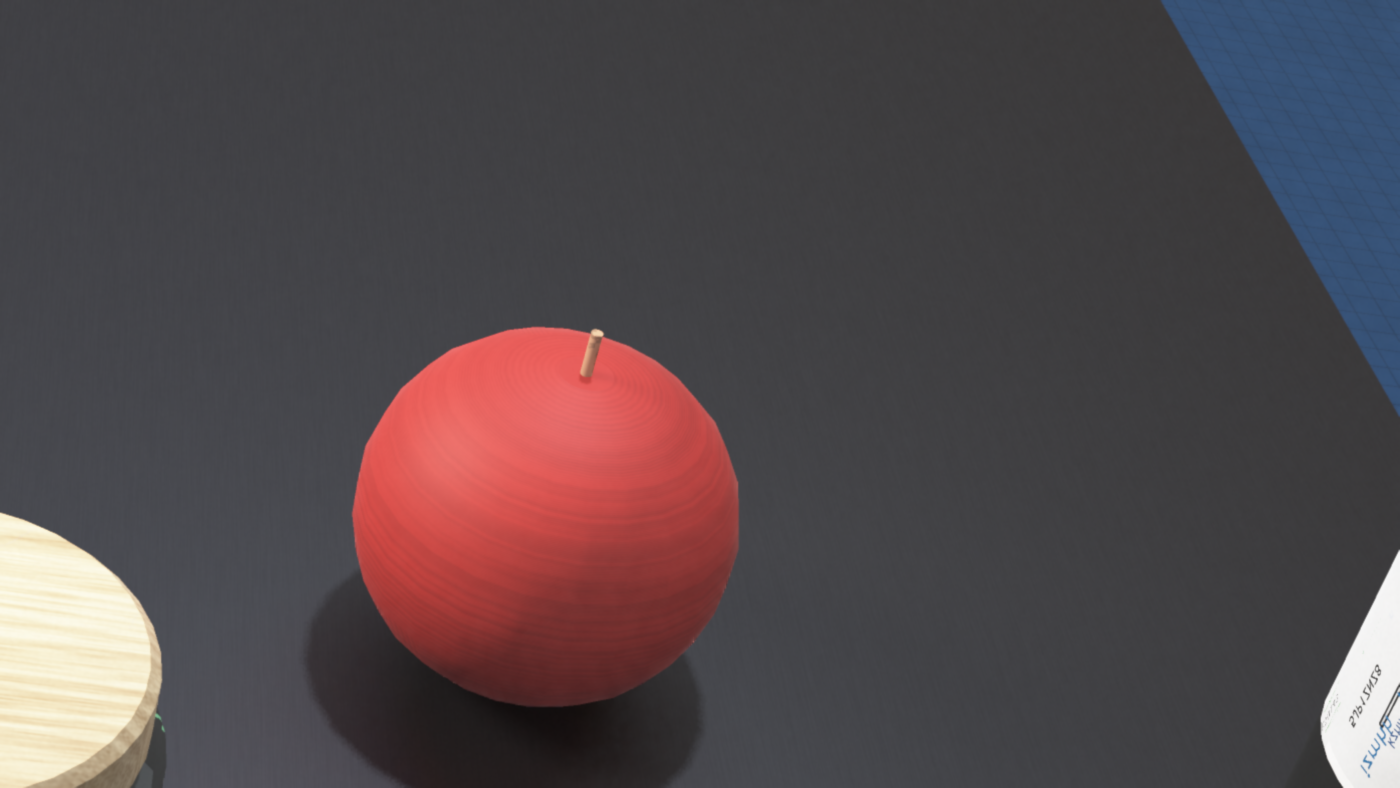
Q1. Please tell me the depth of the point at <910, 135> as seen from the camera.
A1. approximately 858 mm

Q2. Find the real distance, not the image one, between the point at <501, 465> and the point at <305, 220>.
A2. approximately 200 mm

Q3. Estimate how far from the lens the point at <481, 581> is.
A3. approximately 556 mm

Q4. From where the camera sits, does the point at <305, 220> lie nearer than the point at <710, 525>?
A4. no

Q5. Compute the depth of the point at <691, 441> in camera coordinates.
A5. approximately 574 mm

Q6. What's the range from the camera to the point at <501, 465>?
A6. approximately 556 mm

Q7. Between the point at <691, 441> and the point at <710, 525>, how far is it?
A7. approximately 18 mm

